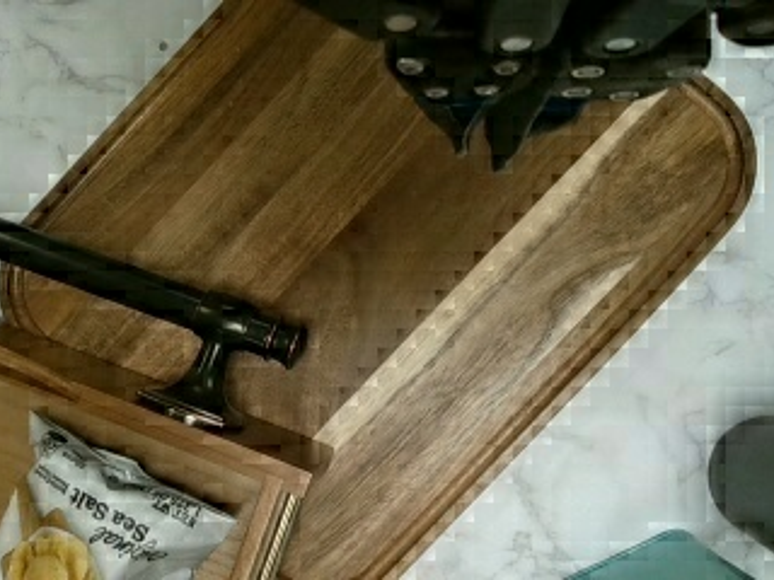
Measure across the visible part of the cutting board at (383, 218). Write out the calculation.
Physical size ~ 31.1 cm
Endpoints: (195, 39), (570, 397)
Apparent size = sqrt((570 - 195)**2 + (397 - 39)**2) = 518 px
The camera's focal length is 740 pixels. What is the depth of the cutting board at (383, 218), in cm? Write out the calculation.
Distance from the camera = focal length * physical size / apparent size = 740 * 31.1 / 518 = 44.4 cm
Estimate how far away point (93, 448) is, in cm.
41.2
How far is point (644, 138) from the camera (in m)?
0.42
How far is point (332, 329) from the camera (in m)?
0.44
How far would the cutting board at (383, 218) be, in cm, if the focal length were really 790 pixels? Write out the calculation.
Distance from the camera = focal length * physical size / apparent size = 790 * 31.1 / 518 = 47.4 cm
